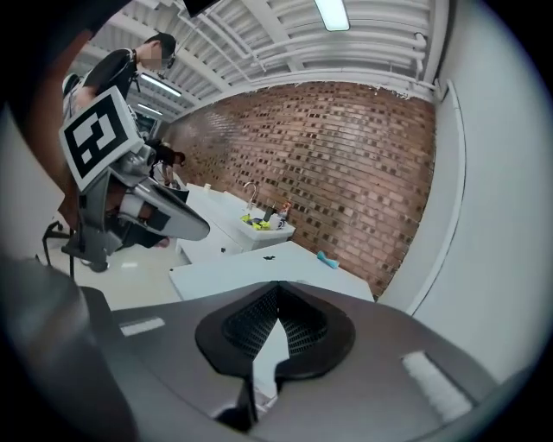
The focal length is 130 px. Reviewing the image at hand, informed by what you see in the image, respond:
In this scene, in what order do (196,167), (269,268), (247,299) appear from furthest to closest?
(196,167) → (269,268) → (247,299)

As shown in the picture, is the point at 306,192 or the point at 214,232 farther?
the point at 306,192

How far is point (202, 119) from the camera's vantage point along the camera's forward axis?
7.600 ft

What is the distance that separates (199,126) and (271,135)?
235.9cm

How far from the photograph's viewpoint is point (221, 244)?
32.54 inches

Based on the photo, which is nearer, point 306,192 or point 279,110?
point 306,192

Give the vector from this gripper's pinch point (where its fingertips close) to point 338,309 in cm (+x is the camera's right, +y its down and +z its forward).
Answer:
(3.8, -0.6, -5.1)

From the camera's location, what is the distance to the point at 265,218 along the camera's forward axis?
1.103 m

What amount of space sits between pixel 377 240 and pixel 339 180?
52.4 cm

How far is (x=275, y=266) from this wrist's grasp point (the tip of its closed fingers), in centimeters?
41.5

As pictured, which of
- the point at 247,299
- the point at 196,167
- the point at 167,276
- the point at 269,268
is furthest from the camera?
the point at 196,167

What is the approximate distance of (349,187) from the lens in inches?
35.28

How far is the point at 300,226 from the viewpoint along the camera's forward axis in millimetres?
1065

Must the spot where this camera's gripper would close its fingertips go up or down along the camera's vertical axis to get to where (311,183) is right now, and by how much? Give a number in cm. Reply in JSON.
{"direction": "up", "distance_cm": 34.5}

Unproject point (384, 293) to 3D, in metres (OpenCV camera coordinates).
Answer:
(0.758, 0.537, 0.702)

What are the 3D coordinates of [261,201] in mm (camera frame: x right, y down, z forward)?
(-169, -168, 1276)

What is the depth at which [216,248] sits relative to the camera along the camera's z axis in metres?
0.855

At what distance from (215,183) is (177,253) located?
40.64 inches

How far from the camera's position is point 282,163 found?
1.193 meters

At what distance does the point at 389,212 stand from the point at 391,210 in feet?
0.088

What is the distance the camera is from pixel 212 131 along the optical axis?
6.435 feet

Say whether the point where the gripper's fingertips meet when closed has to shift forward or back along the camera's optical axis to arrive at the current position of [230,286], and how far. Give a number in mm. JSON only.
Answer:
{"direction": "forward", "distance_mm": 194}

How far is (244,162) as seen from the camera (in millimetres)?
1438

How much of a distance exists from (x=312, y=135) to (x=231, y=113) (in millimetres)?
1627

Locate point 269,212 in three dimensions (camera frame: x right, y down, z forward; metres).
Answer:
(-0.077, -0.048, 1.089)

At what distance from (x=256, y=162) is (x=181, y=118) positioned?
5123mm
